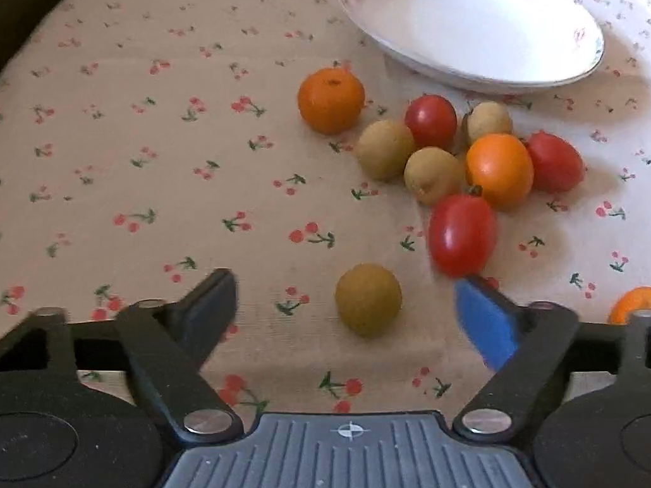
**Printing this photo line by line beginning at the top, would the pale tan fruit at (384, 148) start printing later than the small tan-brown round fruit at (367, 294)?**
no

**If this camera image were flipped horizontally twice, which side of the small tan-brown round fruit at (367, 294) would the red fruit at (560, 169) be on: right or left?**
right

**Suppose a fan blew on the red fruit at (560, 169) from the side that faces the centre of the picture. Which way would it get pushed, right or left?**
right

